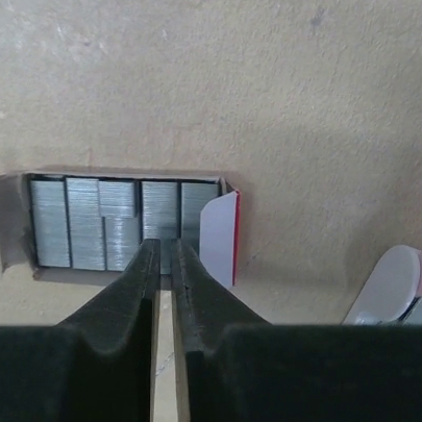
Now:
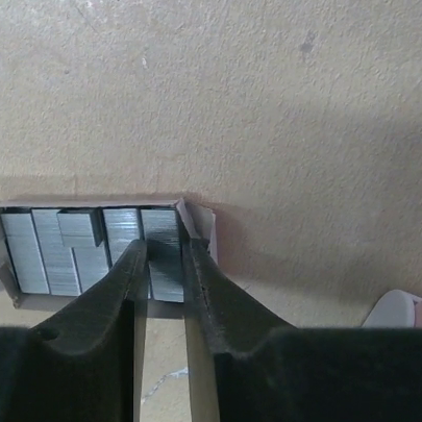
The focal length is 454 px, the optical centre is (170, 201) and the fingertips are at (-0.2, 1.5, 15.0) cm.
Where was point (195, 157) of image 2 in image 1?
[211, 127]
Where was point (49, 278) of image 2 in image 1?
[72, 251]
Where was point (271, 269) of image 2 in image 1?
[281, 234]
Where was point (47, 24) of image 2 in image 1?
out of view
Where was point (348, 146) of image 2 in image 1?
[352, 112]
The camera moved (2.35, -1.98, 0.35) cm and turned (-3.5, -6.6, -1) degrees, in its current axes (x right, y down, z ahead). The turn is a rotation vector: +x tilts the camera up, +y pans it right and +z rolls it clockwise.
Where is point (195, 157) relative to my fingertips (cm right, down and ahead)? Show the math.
In image 1: (211, 127)
Lens distortion: small
Corrected for the turn = (211, 127) rotated by (3.5, 6.6, 1) degrees = (267, 98)
Parallax in x = 267 - 195 = 72 px
Pixels from centre = 267 - 170 = 97 px
Depth = (focal length * move right - pixels from centre * move ahead) / parallax = (454 * 2.35 - 97 * 0.35) / 72 = (1066.9 - 33.95) / 72 = 1032.95 / 72 = 14.3 cm
Right of the camera = (x - centre x) * depth / focal length = (195 - 170) * 14.3 / 454 = 0.8 cm
Down from the camera = (y - centre y) * depth / focal length = (157 - 201) * 14.3 / 454 = -1.4 cm
From the fingertips = (right, down, depth) - fingertips = (0.8, -1.4, 14.3) - (-0.2, 1.5, 15.0) = (1.0, -2.9, -0.7) cm
Between the fingers? no
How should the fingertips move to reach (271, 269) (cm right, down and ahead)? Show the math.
In image 1: (281, 234)
Lens distortion: small
Corrected for the turn = (281, 234) rotated by (3.5, 6.6, 1) degrees = (338, 209)
Parallax in x = 338 - 271 = 67 px
Pixels from centre = 338 - 170 = 168 px
Depth = (focal length * move right - pixels from centre * move ahead) / parallax = (454 * 2.35 - 168 * 0.35) / 67 = (1066.9 - 58.8) / 67 = 1008.1 / 67 = 15.0 cm
Right of the camera = (x - centre x) * depth / focal length = (271 - 170) * 15.0 / 454 = 3.3 cm
Down from the camera = (y - centre y) * depth / focal length = (269 - 201) * 15.0 / 454 = 2.2 cm
From the fingertips = (right, down, depth) - fingertips = (3.3, 2.2, 15.0) - (-0.2, 1.5, 15.0) = (3.5, 0.7, 0.0) cm
Between the fingers? maybe
